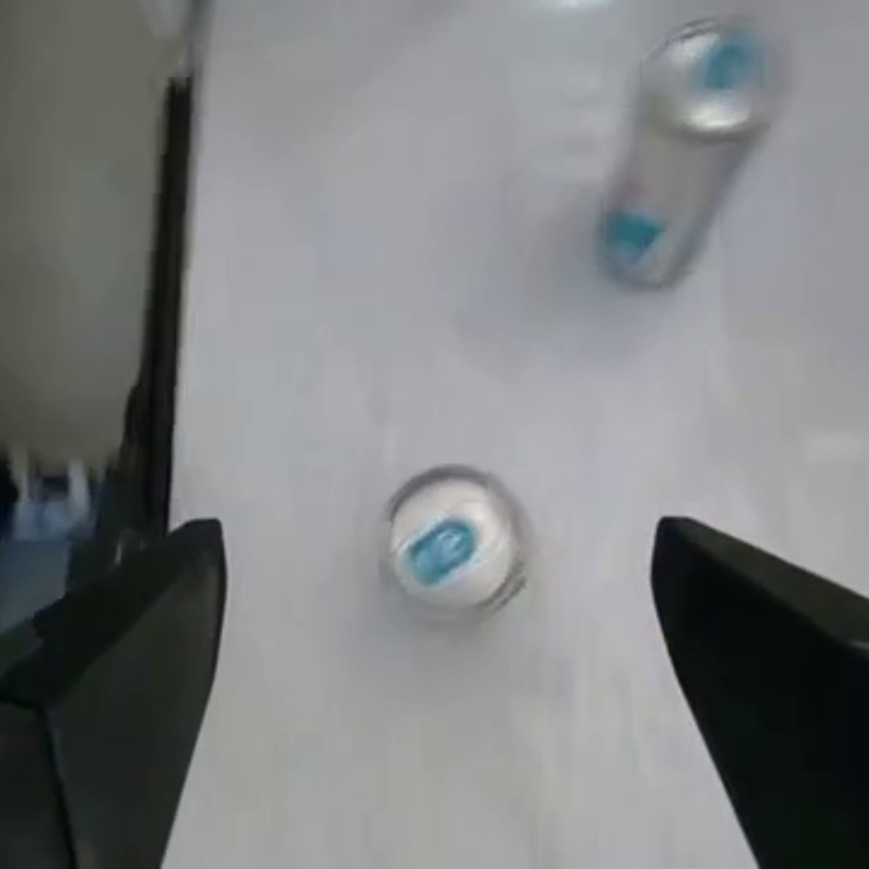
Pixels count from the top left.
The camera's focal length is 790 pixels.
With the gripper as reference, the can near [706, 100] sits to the right.
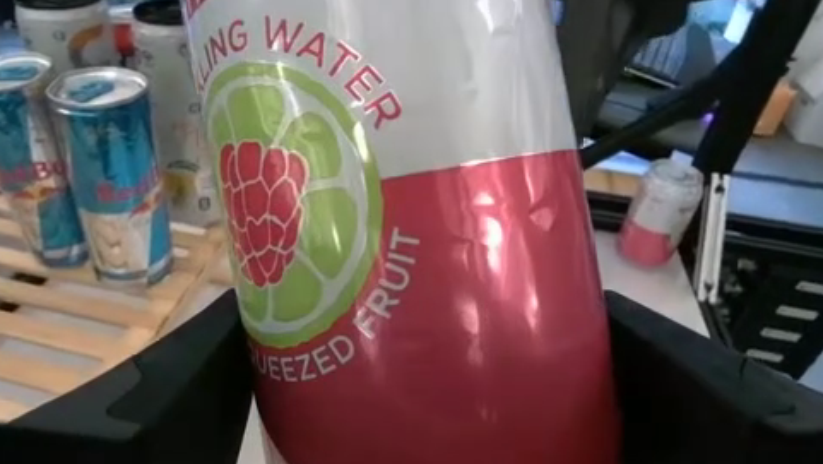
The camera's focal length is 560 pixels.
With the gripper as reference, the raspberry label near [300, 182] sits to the left.
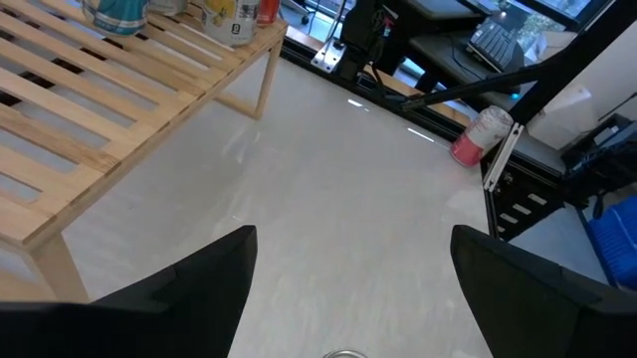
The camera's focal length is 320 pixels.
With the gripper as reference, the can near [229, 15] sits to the left.
